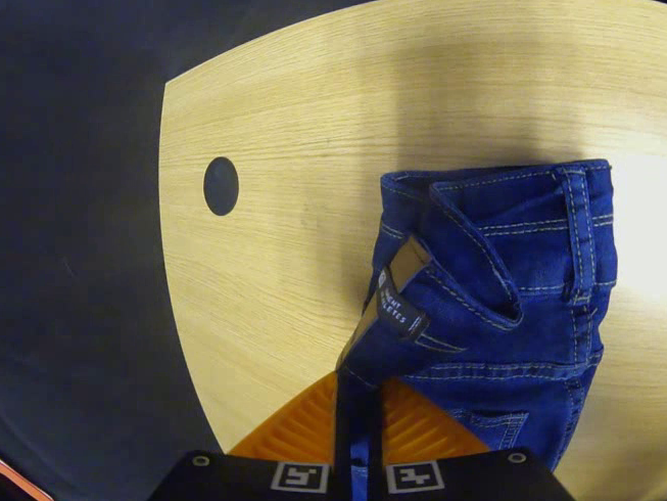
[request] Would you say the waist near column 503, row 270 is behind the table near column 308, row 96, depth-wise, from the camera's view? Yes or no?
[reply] no
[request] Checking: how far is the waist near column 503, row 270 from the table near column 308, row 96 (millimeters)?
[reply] roughly 175 mm
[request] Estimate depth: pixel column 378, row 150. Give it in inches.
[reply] roughly 7 in
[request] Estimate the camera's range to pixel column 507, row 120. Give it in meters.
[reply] roughly 0.13 m
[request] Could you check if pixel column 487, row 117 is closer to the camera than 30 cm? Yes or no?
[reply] yes
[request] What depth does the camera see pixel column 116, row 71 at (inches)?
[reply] roughly 9 in
